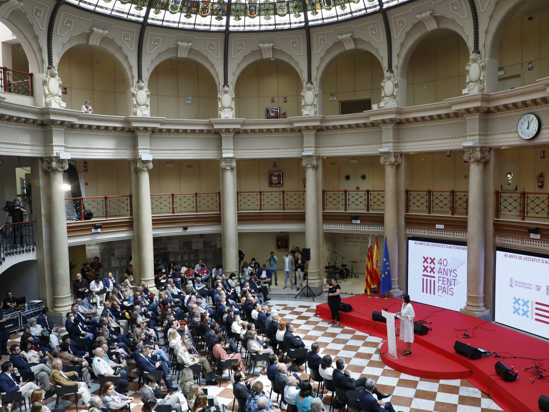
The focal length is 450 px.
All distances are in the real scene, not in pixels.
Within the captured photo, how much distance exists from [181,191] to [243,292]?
8133 millimetres

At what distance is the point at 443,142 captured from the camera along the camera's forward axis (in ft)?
52.7

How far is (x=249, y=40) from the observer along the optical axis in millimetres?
19594

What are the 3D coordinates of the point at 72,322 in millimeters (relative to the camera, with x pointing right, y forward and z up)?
(-5571, 12690, -3214)

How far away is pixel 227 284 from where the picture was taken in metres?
18.0

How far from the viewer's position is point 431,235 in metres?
17.1

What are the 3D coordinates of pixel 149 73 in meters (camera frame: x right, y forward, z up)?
(-5.15, 18.96, 5.48)

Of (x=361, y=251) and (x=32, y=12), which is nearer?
(x=32, y=12)

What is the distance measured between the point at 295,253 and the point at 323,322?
223 inches

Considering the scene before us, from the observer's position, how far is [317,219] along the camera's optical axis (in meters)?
19.9

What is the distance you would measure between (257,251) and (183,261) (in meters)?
3.86

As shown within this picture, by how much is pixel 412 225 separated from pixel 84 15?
14653mm

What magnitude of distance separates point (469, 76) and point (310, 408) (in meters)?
11.9

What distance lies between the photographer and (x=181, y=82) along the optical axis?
21.5 metres

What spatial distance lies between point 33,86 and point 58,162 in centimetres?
266

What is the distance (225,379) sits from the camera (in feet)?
39.0

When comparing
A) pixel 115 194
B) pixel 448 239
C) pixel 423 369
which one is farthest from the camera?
pixel 115 194

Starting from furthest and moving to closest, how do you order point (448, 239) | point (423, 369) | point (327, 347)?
point (448, 239) → point (327, 347) → point (423, 369)

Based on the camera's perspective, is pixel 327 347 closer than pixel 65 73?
Yes

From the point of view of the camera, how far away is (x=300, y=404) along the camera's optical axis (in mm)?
8554

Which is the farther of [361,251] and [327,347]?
[361,251]

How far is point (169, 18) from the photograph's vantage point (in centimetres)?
1859

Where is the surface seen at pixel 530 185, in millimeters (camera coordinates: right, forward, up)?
(9022, 15574, 708)
